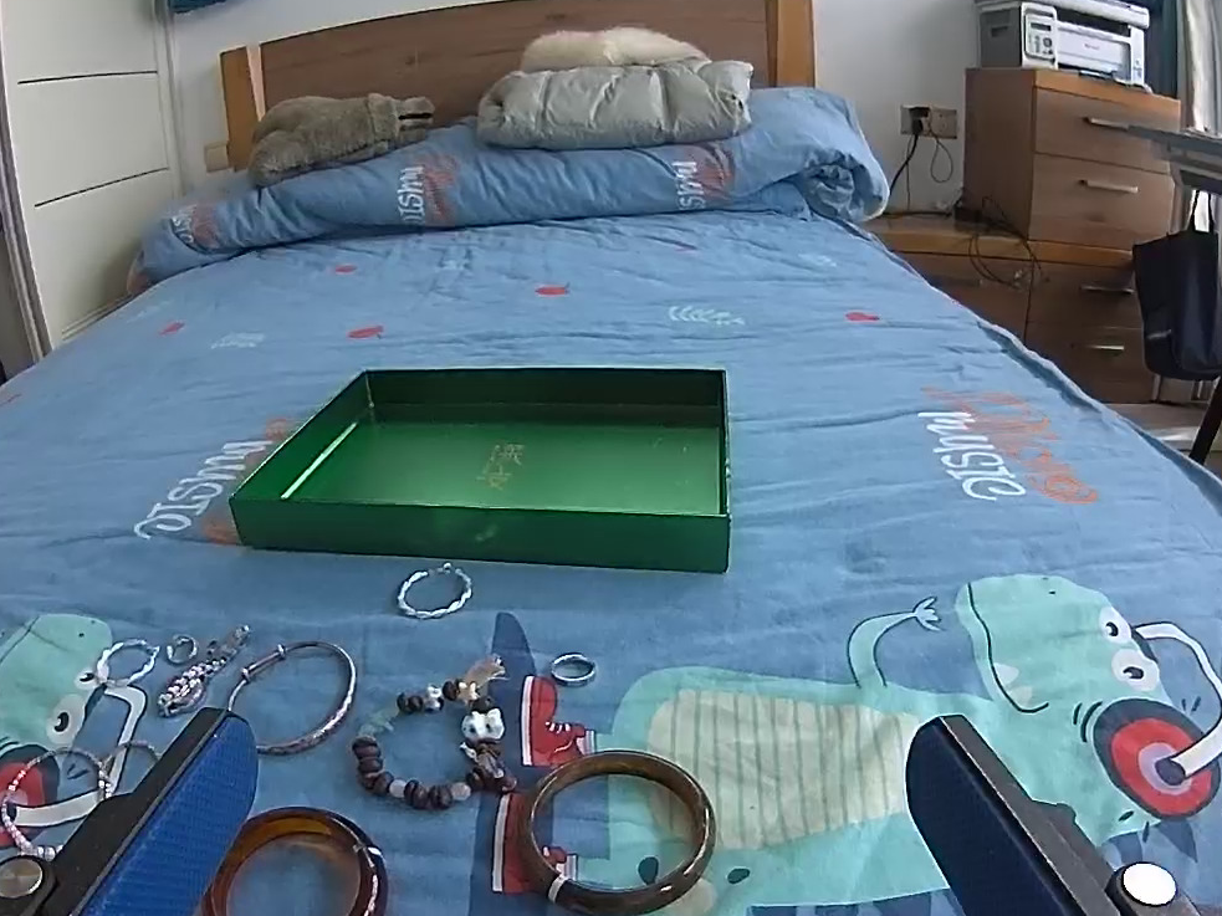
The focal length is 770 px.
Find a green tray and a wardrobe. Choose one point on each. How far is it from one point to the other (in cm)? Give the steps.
Green tray: pixel (519, 465), depth: about 52.2 cm
Wardrobe: pixel (70, 27), depth: about 128.9 cm
Difference in the image plane: about 163.0 cm
Depth difference = 128.9 - 52.2 = 76.7 cm
Total distance = sqrt(difference in the image plane^2 + depth difference^2) = sqrt(163.0^2 + 76.7^2) = 180.1 cm
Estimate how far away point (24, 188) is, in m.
1.256
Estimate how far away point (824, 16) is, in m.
1.643
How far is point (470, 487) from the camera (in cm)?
49.8
